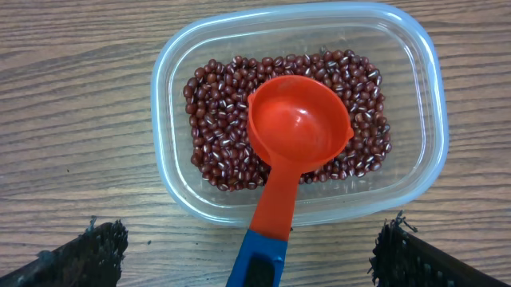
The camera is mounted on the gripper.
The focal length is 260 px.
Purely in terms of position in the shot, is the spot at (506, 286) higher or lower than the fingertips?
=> Lower
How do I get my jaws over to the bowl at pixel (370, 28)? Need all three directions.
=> Right 6.8 centimeters, up 6.9 centimeters, forward 9.3 centimeters
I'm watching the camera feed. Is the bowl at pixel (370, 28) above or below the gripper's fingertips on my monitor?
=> Above
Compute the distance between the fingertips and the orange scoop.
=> About 9.6 centimeters
